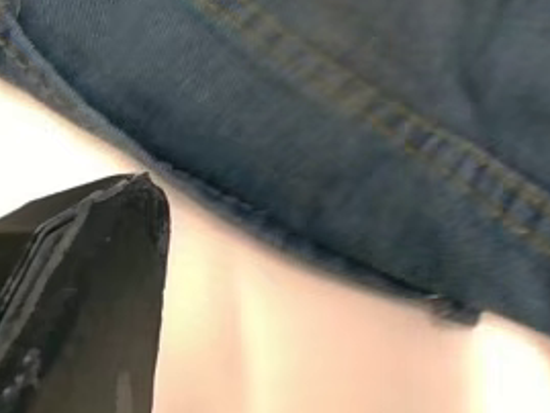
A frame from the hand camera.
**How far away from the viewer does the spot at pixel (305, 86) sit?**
around 8.1 inches

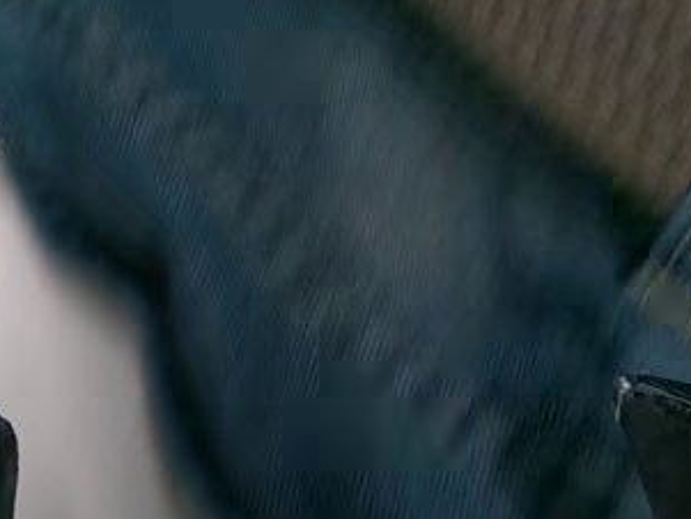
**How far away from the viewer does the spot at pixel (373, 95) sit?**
around 6.0 inches

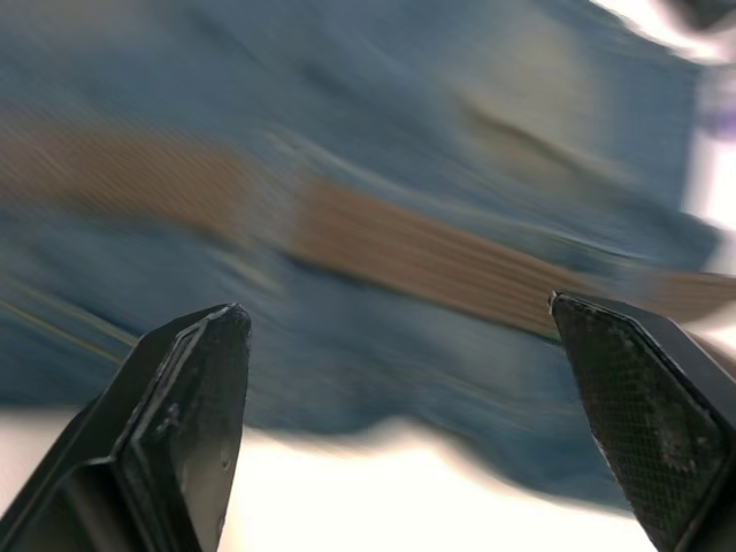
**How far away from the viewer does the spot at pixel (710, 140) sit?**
around 14.0 inches

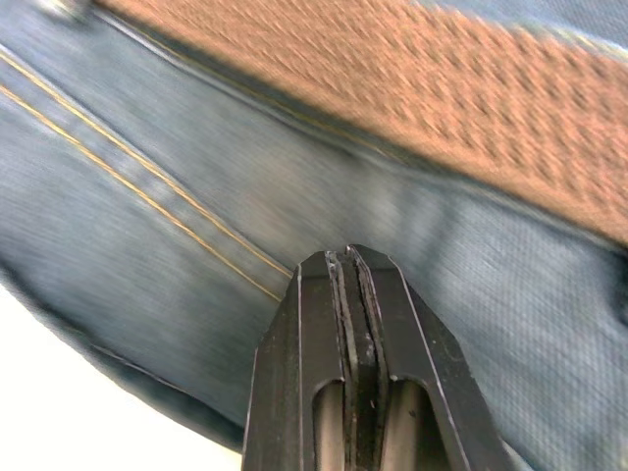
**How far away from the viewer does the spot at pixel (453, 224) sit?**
around 3.6 inches

